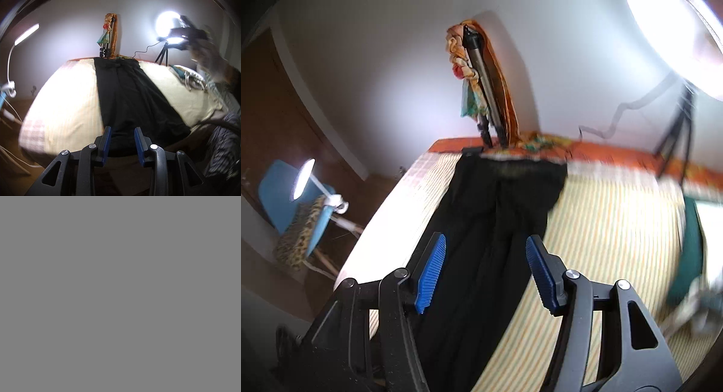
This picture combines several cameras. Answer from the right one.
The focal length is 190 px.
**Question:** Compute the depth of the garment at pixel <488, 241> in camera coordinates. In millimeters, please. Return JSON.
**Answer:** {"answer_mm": 330}

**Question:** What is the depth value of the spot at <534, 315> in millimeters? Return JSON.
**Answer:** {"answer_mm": 214}

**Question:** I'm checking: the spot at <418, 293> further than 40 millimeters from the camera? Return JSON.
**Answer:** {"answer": true}

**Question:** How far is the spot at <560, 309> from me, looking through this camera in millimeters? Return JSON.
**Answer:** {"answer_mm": 61}

